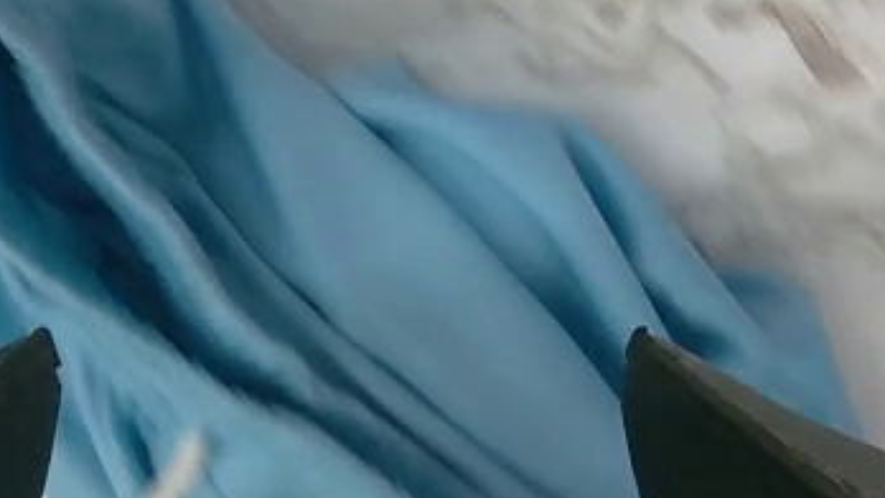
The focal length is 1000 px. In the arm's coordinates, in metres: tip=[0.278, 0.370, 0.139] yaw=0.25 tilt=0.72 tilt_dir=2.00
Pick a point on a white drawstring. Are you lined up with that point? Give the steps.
White drawstring: pixel (184, 473)
Where the gripper would land, going straight down: (392, 267)
Offset right in the picture: about -0.048 m
Offset up in the picture: about -0.049 m
Picture right, in the arm's axes = (cos(yaw), sin(yaw)) = (cos(0.25), sin(0.25)) = (0.969, 0.247)
Picture up, in the arm's axes = (-sin(yaw), cos(yaw)) = (-0.247, 0.969)
Move = offset right * picture right + offset up * picture up = -0.048 * (0.969, 0.247) + (-0.049) * (-0.247, 0.969) = (-0.034, -0.059) m
Goal = tip + move = (0.278, 0.370) + (-0.034, -0.059) = (0.244, 0.311) m
Length of the move = sqrt((-0.034)^2 + (-0.059)^2) = 0.068 m
Lined up (within 0.02 m)? 0.068 >= 0.02, so no
